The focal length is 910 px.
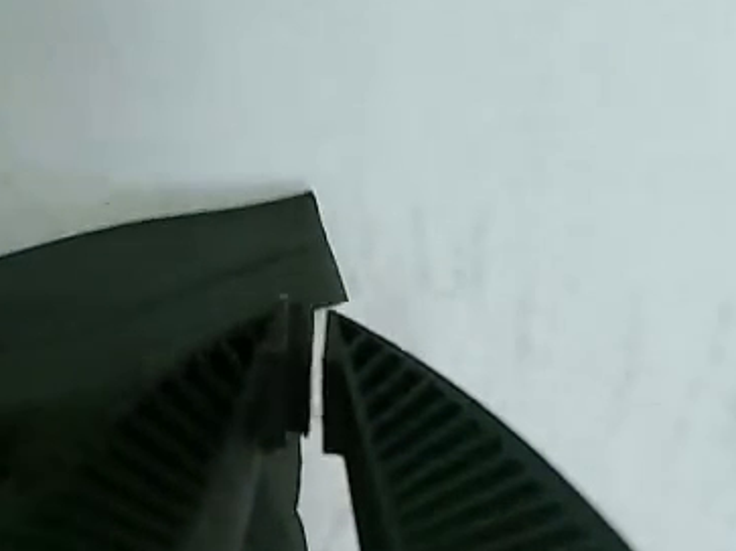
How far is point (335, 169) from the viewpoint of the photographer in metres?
0.262

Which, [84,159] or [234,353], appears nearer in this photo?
[234,353]

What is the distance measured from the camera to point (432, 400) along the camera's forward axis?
11.4cm

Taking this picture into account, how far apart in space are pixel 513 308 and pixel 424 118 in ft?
0.196

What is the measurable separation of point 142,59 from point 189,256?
6.1cm

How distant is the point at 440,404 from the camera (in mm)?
113

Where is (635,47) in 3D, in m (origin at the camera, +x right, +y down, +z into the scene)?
(0.076, -0.065, 0.257)

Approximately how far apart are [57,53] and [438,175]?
0.118 metres

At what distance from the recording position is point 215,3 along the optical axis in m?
0.264

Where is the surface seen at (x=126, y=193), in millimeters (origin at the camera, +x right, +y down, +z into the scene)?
(-70, -24, 265)

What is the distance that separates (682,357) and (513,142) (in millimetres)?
75

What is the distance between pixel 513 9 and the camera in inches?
10.20

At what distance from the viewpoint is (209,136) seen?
264 mm

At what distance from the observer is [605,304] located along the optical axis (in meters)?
0.257

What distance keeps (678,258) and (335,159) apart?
0.100m

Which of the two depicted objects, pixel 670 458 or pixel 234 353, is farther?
pixel 670 458

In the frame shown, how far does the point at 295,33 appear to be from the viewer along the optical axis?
263 millimetres

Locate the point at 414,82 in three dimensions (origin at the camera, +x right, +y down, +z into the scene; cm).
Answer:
(1.4, -5.6, 26.1)

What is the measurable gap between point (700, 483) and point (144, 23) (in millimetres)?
204

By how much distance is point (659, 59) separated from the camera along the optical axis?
25.6 centimetres

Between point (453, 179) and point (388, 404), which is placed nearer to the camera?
point (388, 404)
